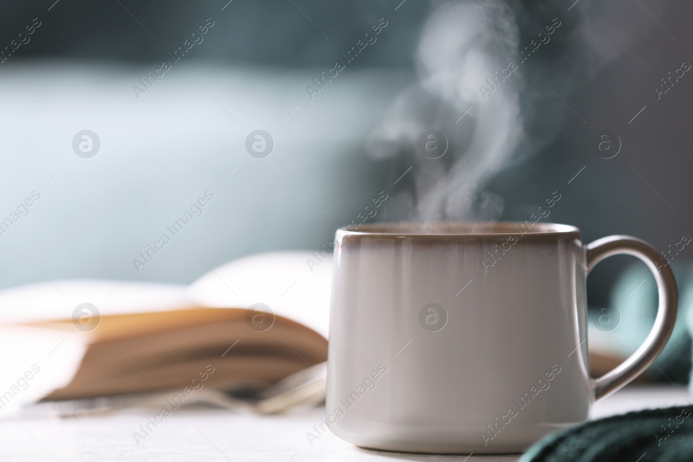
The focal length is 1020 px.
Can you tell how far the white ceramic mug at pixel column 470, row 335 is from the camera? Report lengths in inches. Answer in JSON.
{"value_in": 13.0}
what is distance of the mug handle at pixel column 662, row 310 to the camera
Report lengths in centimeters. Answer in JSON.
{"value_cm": 35.5}
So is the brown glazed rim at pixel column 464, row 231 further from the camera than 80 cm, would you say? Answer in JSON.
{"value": false}
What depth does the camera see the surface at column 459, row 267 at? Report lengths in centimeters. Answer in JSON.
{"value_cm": 33.3}
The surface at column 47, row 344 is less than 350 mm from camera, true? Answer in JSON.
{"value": false}
